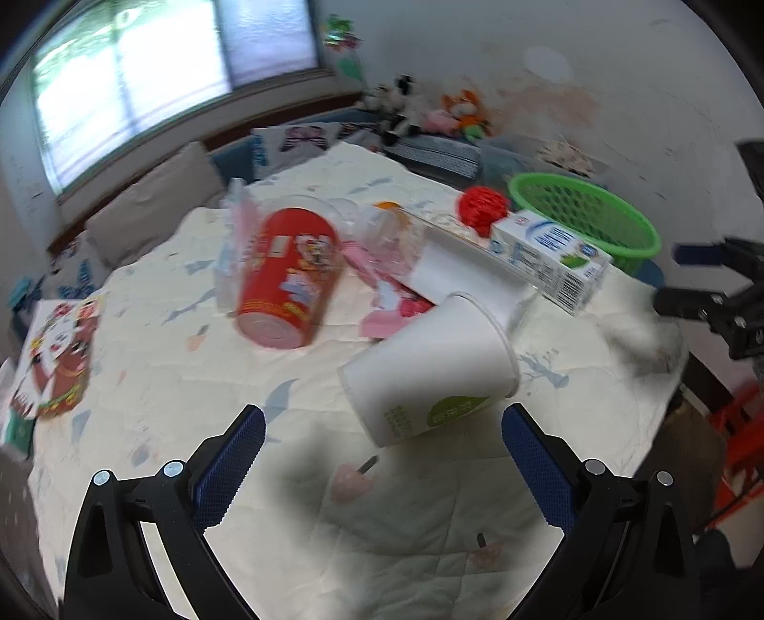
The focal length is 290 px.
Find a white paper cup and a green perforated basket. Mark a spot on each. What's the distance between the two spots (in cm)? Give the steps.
White paper cup: at (452, 362), depth ≈ 13.9 cm
Green perforated basket: at (606, 220), depth ≈ 41.3 cm
Gap across the image ≈ 45.1 cm
Depth gap = 41.3 - 13.9 = 27.4 cm
Straight-line distance = √(gap across the image² + depth gap²) = √(45.1² + 27.4²) = 52.8 cm
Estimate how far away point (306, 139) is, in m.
1.026
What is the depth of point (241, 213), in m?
0.229
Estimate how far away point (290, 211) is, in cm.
23.0
